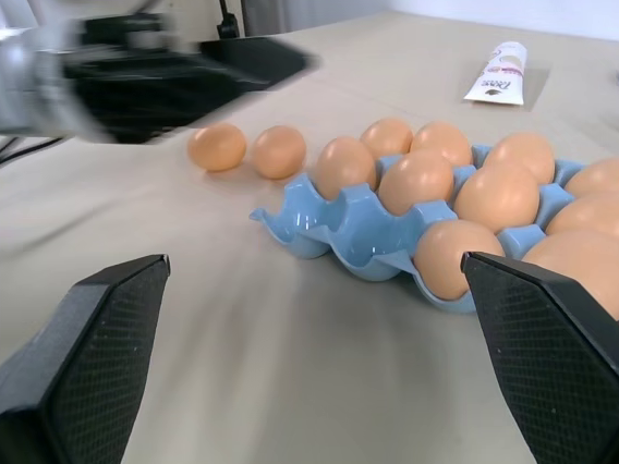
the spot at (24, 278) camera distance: 273 millimeters
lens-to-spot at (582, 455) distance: 64 millimeters
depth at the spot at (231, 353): 211 millimeters
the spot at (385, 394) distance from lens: 185 millimeters
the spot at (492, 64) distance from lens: 508 millimeters
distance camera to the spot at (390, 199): 263 millimeters
